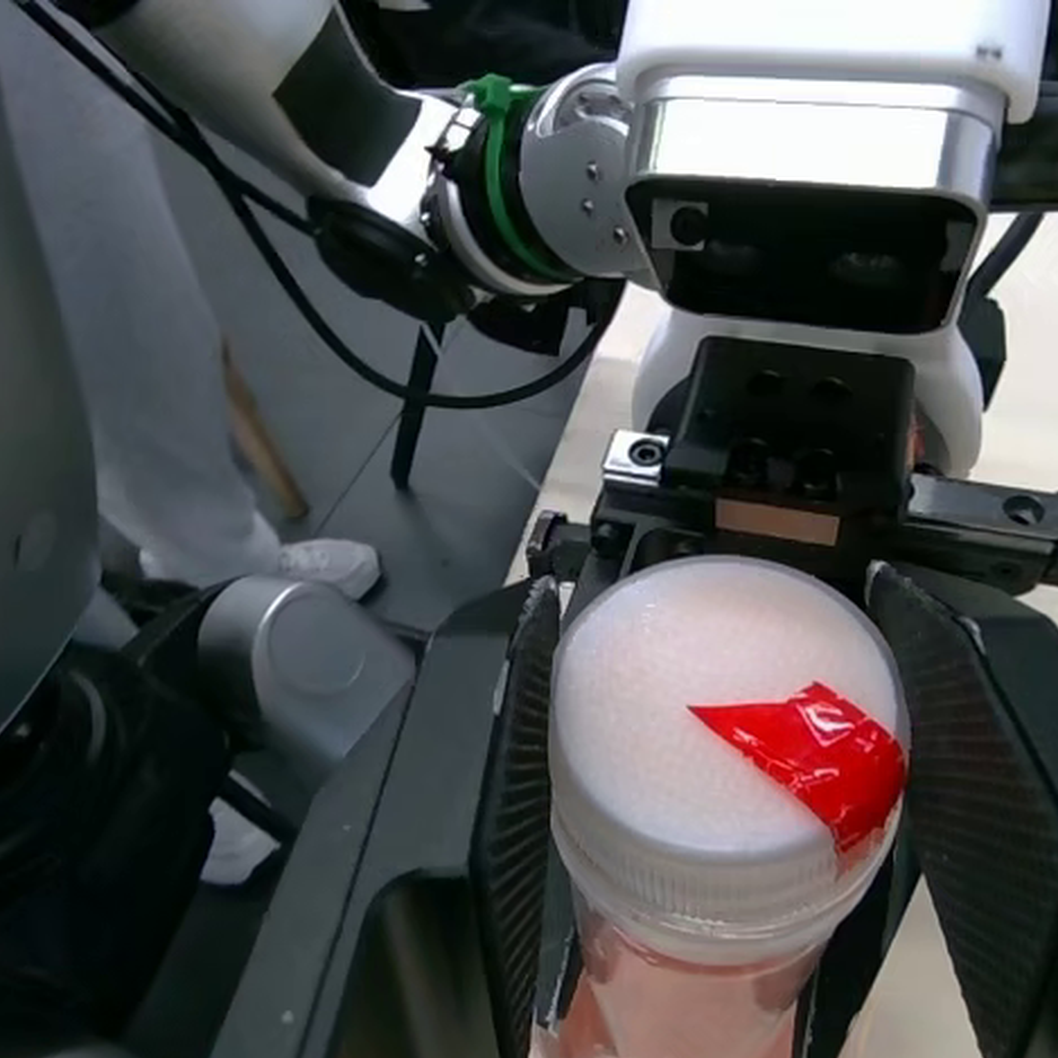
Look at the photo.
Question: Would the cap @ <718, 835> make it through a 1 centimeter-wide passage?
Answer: No

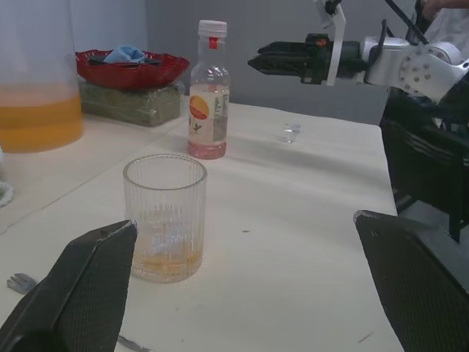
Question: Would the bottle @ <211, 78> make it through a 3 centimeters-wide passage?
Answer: No

